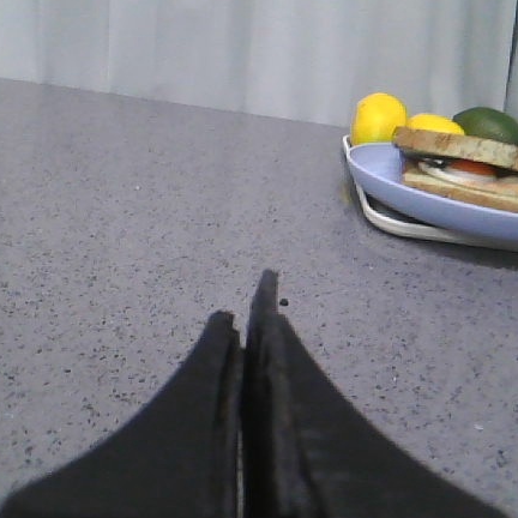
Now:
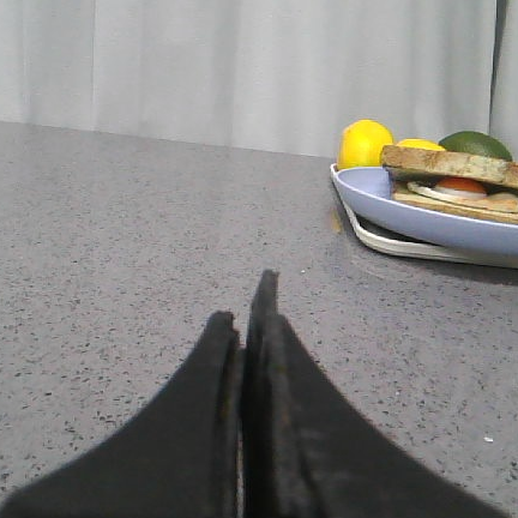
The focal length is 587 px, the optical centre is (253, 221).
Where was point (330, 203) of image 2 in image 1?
[340, 177]
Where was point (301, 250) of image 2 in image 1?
[310, 228]
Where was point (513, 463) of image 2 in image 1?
[500, 451]
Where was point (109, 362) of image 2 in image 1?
[124, 341]
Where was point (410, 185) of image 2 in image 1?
[421, 165]
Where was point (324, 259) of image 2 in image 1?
[332, 238]
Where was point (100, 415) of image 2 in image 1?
[115, 393]
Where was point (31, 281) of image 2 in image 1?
[50, 255]
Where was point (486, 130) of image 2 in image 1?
[502, 104]
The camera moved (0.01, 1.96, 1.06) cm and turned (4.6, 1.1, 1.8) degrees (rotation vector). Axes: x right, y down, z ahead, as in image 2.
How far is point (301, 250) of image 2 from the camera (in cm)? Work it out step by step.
Same point in image 1: (310, 228)
Lens distortion: small
Without the rotation = (310, 228) rotated by (-4.6, -1.1, -1.8) degrees = (300, 274)
Disparity in y = 274 - 250 = 24 px
Pixels from centre = 274 - 221 = 53 px
Depth = (focal length * move down - pixels from centre * move ahead) / disparity = (587 * 1.96 - 53 * 1.06) / 24 = (1150.52 - 56.18) / 24 = 1094.34 / 24 = 45.6 cm
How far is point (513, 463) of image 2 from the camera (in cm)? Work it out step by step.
Same point in image 1: (500, 451)
Lens distortion: small
Without the rotation = (500, 451) rotated by (-4.6, -1.1, -1.8) degrees = (503, 497)
Disparity in y = 497 - 463 = 34 px
Pixels from centre = 497 - 221 = 276 px
Depth = (focal length * move down - pixels from centre * move ahead) / disparity = (587 * 1.96 - 276 * 1.06) / 34 = (1150.52 - 292.56) / 34 = 857.96 / 34 = 25.2 cm
